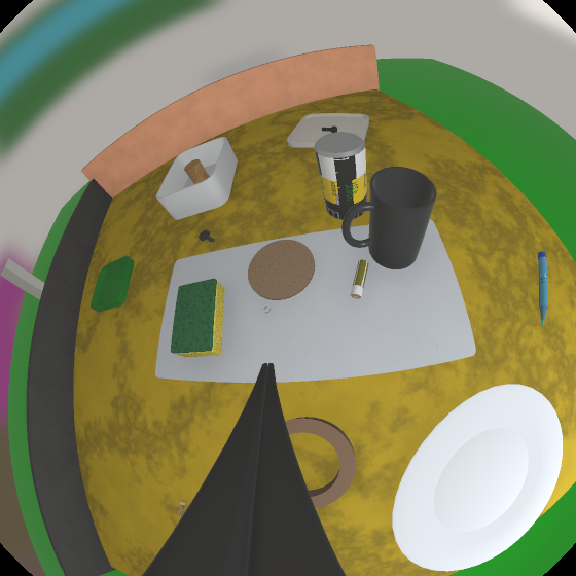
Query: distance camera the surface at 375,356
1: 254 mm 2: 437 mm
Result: 1
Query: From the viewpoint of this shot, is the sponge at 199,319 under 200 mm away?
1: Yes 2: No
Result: 2
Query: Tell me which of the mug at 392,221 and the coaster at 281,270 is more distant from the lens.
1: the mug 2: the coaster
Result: 2
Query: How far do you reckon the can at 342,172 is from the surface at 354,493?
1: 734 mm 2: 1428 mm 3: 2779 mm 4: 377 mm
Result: 4
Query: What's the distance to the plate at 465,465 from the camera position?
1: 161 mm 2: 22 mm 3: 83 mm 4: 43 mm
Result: 1
